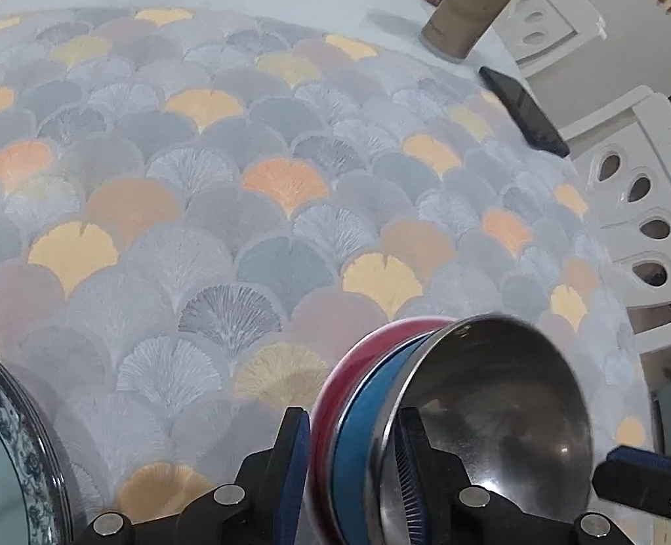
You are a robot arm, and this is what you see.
The spot at pixel (x=517, y=0) and the blue bowl at pixel (x=354, y=463) sit about 35 inches from each other.
The distance of the spot at pixel (x=626, y=515) from the spot at pixel (x=23, y=309) is about 19 inches.
The z-distance from the camera to the spot at pixel (x=626, y=515) is 9 inches.
The range from the camera to the spot at pixel (x=289, y=27) is 13 inches.
The depth of the blue bowl at pixel (x=354, y=463) is 5 inches.
Looking through the camera, the spot at pixel (x=23, y=309) is about 7 inches away.
The spot at pixel (x=527, y=269) and the spot at pixel (x=109, y=109) sit about 13 inches from each other.
The picture puts the spot at pixel (x=527, y=269) at a depth of 12 inches.
